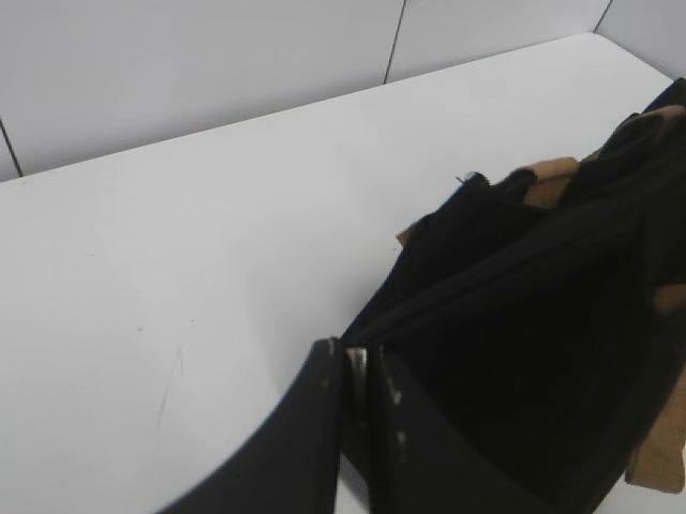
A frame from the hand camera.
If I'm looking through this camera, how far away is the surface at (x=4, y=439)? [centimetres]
29.3
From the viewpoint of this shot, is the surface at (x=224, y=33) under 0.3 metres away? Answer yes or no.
no
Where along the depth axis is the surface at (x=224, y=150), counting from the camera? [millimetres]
479
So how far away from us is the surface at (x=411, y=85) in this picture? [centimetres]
59.7
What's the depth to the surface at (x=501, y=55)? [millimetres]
676
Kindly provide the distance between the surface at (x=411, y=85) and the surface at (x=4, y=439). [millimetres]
493
